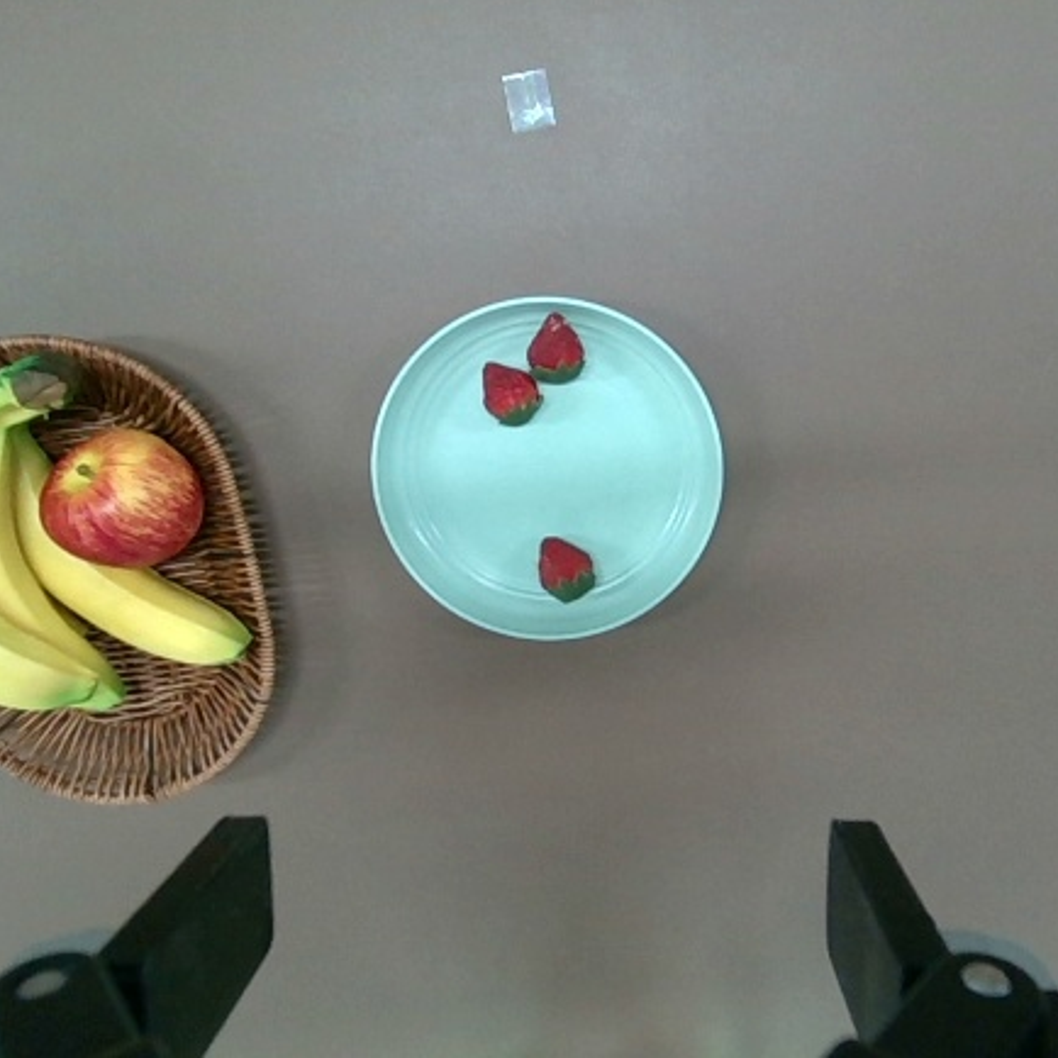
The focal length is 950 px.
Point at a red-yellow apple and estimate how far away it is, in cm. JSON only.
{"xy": [125, 496], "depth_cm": 48.4}
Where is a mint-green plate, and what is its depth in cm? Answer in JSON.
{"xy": [613, 471], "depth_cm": 55.4}
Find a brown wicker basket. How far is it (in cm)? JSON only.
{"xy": [184, 722], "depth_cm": 57.6}
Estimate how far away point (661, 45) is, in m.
0.51
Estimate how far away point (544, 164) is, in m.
0.52
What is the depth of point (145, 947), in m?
0.11
